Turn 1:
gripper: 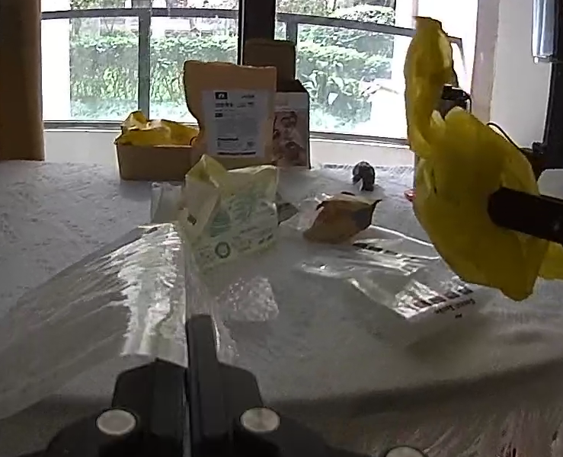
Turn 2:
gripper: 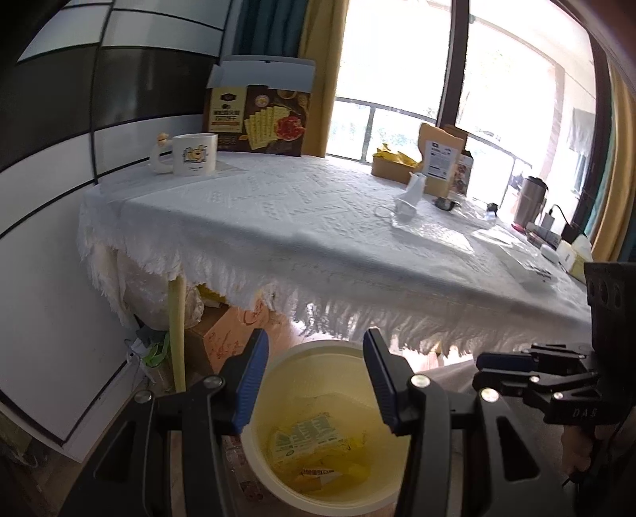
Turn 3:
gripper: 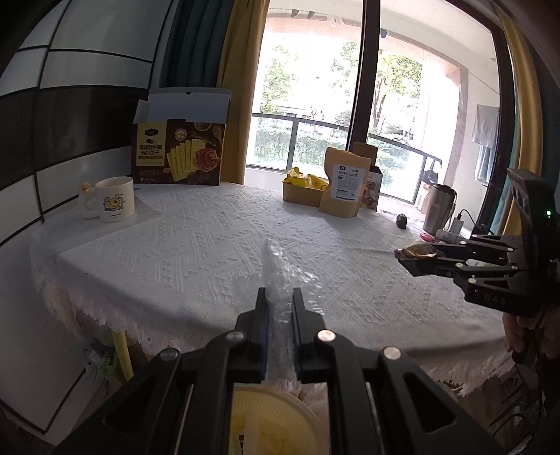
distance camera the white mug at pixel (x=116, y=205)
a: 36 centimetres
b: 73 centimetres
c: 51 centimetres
a
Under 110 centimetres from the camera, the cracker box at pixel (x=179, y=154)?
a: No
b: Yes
b
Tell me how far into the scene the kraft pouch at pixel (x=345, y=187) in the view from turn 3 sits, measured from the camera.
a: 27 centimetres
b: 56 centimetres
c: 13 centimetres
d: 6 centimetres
b
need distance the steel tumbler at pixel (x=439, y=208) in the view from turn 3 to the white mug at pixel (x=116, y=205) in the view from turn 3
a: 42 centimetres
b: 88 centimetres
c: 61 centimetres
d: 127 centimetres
b
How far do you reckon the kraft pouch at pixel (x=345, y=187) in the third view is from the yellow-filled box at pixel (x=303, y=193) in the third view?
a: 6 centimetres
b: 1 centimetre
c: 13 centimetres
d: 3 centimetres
c
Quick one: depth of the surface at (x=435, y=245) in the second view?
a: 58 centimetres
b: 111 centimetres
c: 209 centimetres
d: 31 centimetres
d
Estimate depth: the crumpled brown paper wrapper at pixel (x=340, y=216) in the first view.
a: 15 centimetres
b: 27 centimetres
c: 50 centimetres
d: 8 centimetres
c
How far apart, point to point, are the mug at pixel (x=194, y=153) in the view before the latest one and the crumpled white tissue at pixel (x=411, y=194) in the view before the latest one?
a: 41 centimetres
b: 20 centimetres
a
